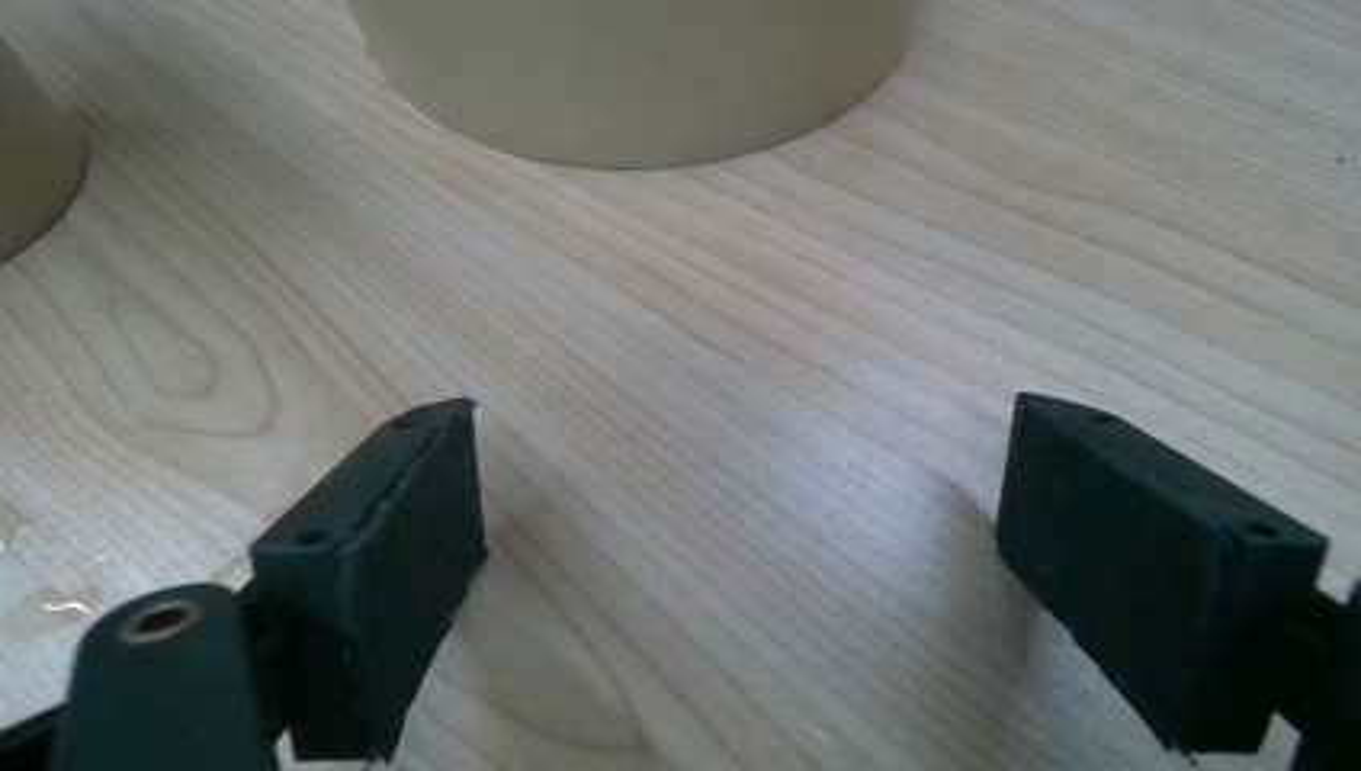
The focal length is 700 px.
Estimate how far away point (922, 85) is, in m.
0.152
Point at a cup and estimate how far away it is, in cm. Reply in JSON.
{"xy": [627, 85], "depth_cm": 12.2}
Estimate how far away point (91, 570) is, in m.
0.101
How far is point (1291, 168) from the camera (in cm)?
14.0
